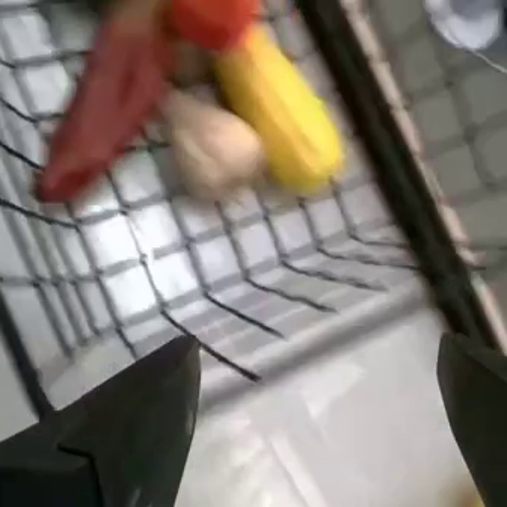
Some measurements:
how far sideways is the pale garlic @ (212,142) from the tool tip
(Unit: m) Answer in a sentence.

To line the gripper up with the pale garlic @ (212,142), it needs to move 0.042 m left.

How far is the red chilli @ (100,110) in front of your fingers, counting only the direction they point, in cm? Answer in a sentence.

Depth-wise, along the approach, the red chilli @ (100,110) lies in front of the fingers by 15.5 cm.

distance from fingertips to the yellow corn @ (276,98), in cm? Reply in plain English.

Straight-line range from the fingertips to the yellow corn @ (276,98): 19.5 cm.

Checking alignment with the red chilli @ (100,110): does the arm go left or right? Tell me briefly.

The red chilli @ (100,110) is positioned to the gripper's left.

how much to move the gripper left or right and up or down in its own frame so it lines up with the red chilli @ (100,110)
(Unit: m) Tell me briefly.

It's 0.095 m left and 0.047 m up.

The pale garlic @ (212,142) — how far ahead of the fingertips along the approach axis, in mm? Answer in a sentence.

The along-axis distance from the fingertips to the pale garlic @ (212,142) works out to 169 mm.

